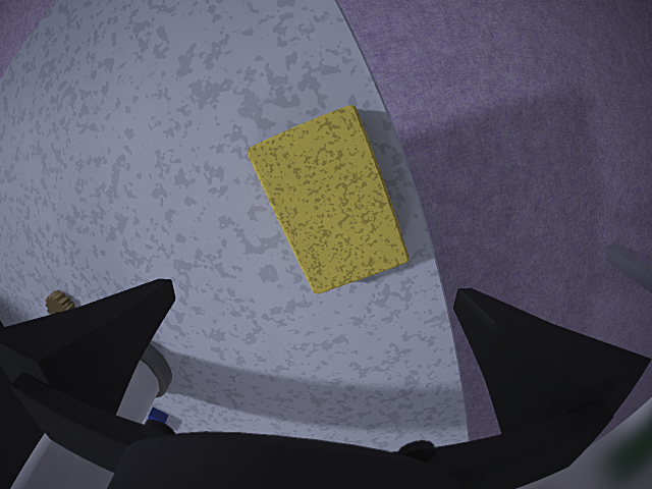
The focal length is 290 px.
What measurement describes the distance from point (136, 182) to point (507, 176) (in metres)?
1.183

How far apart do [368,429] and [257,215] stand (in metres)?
0.282

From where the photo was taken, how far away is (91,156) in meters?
0.184

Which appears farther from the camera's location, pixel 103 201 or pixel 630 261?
pixel 630 261

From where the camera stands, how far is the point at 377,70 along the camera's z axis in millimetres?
851

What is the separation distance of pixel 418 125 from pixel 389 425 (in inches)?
36.01

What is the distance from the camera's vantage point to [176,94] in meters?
0.170

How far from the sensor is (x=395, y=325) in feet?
0.786

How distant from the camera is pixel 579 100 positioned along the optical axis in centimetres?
82.1

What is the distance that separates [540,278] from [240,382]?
4.676 ft

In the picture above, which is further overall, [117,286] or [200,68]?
[117,286]

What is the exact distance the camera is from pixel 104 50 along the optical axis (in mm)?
150

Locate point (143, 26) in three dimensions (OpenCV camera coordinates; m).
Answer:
(-0.138, -0.165, 0.147)

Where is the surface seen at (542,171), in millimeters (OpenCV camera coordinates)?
(899, -302, 956)

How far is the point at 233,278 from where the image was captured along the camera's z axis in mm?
224

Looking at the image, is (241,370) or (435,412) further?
(435,412)

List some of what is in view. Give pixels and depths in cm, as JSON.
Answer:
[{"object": "sponge", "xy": [330, 200], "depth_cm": 17.3}, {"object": "block", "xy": [157, 415], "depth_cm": 29.8}, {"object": "gear", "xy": [58, 303], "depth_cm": 22.6}]

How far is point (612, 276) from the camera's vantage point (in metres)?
1.148
